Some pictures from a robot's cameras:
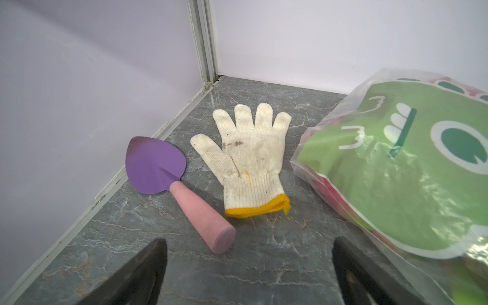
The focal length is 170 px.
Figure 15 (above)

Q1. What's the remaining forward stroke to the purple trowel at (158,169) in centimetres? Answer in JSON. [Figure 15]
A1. {"value_cm": 13.8}

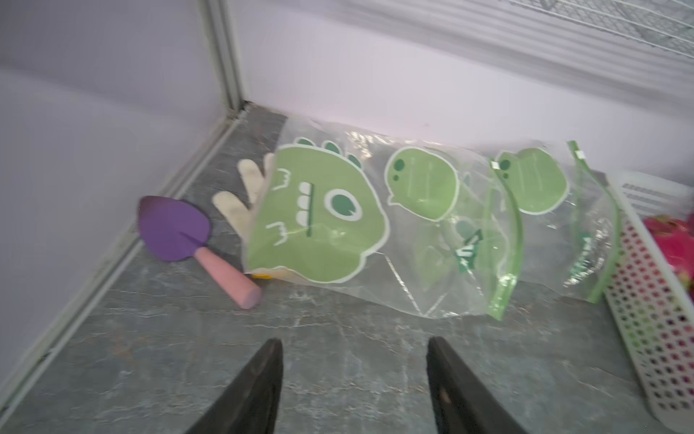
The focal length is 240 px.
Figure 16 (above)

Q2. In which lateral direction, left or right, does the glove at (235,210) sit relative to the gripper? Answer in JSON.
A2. {"value": "left"}

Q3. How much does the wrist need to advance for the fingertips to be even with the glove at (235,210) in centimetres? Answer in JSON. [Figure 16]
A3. {"value_cm": 25.5}

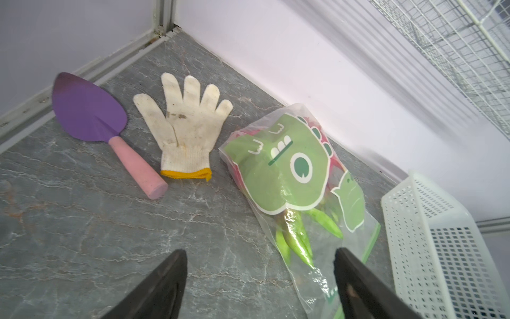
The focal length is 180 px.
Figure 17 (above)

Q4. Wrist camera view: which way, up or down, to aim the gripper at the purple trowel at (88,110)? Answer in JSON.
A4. {"value": "up"}

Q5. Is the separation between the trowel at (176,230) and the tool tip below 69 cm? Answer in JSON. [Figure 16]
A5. {"value": true}

